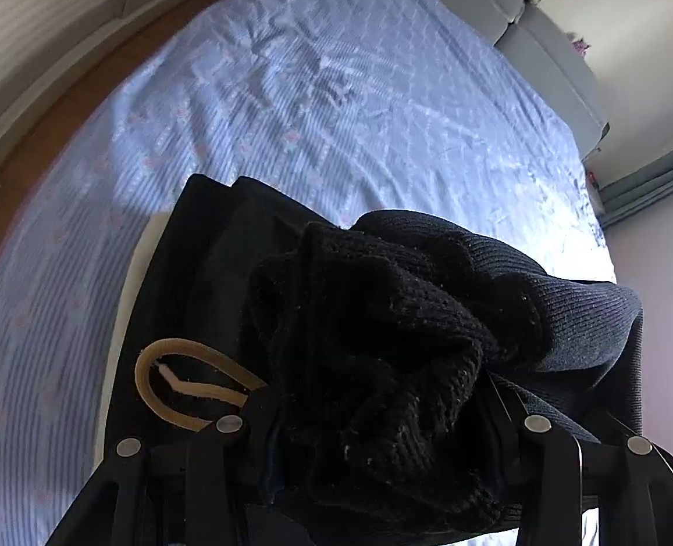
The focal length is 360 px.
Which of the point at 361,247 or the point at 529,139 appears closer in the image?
the point at 361,247

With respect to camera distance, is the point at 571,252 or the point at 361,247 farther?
the point at 571,252

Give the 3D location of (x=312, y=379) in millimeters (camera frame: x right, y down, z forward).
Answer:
(-7, 29, 93)

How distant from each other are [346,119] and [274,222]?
0.340 m

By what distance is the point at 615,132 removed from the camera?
177.3 centimetres

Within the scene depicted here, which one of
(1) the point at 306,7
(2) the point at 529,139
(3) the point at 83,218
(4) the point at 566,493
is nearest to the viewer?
(4) the point at 566,493

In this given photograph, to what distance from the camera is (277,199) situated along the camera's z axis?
0.291 meters

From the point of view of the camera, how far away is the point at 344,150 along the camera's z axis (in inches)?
19.82

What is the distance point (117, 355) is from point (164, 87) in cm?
34.6

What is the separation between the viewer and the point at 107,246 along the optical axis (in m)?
0.284

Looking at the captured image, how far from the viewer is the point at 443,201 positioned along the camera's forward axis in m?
0.592

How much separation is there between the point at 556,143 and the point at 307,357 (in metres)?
1.655

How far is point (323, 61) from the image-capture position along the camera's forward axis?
584mm

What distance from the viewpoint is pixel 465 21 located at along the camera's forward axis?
3.923 ft

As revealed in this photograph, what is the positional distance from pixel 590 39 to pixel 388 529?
2377 mm

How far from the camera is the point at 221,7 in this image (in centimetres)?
54.4

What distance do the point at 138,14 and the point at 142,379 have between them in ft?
5.020

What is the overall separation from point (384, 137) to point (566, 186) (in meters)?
1.087

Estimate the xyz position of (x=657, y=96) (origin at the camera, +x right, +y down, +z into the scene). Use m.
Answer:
(2.074, -1.190, 1.411)

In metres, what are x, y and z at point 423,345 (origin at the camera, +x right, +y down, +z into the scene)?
(0.024, 0.020, 0.095)

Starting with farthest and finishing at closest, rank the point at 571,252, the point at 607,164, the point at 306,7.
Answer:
the point at 607,164 > the point at 571,252 > the point at 306,7

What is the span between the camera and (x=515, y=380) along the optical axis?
0.107 metres

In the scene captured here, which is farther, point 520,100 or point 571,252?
point 520,100
